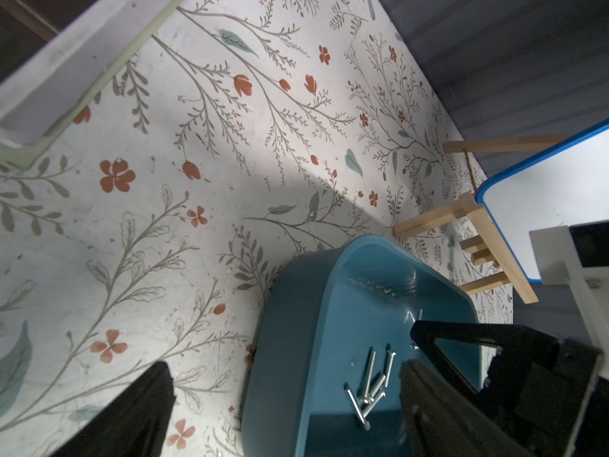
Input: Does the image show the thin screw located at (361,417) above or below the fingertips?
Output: below
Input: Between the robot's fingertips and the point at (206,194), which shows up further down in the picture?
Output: the robot's fingertips
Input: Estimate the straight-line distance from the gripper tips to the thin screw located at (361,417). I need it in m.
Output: 0.174 m
